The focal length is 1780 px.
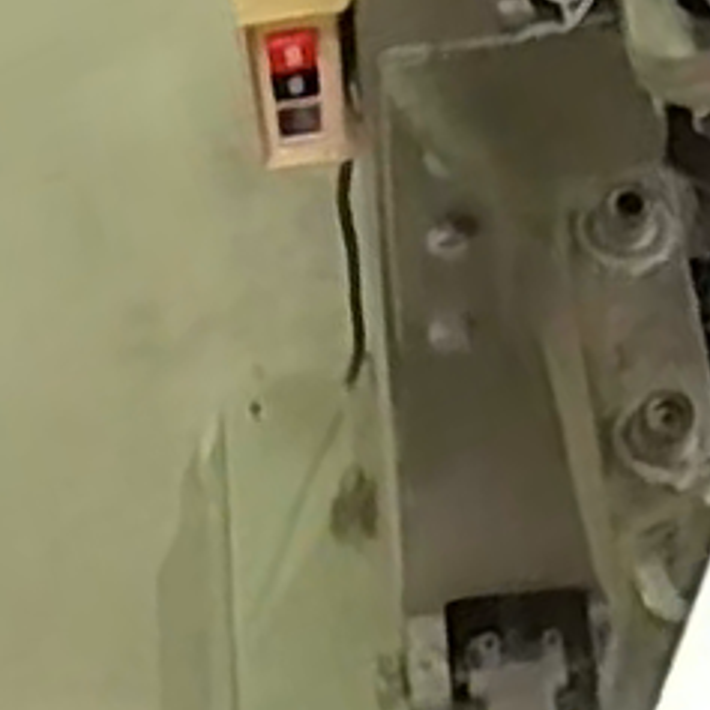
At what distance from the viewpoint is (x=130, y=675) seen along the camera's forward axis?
4.878ft

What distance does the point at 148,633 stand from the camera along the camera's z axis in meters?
1.51

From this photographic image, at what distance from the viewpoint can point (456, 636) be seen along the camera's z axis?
1.27 metres

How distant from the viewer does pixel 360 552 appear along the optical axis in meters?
1.43

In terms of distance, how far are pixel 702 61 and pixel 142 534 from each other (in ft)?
4.38

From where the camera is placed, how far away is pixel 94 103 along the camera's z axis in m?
1.91

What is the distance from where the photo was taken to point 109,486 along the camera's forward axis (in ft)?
5.15

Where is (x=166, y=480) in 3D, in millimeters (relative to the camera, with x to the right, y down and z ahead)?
(-167, 111, 1577)

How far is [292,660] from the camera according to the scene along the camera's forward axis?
139.3 cm

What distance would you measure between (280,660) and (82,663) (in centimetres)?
19.6

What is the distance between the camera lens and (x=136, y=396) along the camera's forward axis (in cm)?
163.1

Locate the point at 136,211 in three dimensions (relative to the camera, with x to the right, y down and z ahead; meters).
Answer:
(-0.218, -0.143, 1.778)

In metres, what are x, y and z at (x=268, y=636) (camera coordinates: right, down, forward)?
(-0.069, 0.223, 1.411)

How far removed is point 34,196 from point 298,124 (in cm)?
107.3

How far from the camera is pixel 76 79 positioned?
6.306ft

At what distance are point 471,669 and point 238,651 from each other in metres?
0.23
